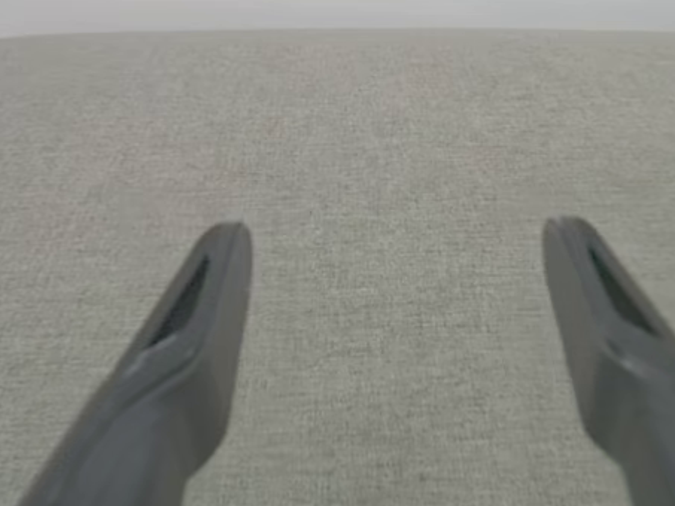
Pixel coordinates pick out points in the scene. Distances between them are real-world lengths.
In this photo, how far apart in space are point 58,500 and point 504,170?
10.19 inches

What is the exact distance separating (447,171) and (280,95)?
107 millimetres

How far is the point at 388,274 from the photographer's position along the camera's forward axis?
0.264 metres

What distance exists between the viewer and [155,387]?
81 millimetres

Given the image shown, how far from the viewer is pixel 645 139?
1.034 ft

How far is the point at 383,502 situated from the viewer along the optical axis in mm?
207

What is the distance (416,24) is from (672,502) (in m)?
0.574

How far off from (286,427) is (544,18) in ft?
1.588

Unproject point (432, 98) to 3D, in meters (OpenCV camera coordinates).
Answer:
(0.046, -0.075, 0.354)

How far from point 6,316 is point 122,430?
0.213 m

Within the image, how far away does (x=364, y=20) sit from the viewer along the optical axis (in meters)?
0.600

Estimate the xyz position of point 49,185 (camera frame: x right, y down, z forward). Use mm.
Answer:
(-122, -30, 325)

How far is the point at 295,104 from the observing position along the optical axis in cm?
35.8

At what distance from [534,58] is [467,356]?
21.5 cm

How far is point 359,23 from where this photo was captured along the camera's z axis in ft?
1.975

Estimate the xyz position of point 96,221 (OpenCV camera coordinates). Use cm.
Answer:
(-9.4, -1.4, 30.1)

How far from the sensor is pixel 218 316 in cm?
9.0

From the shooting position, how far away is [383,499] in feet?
0.682
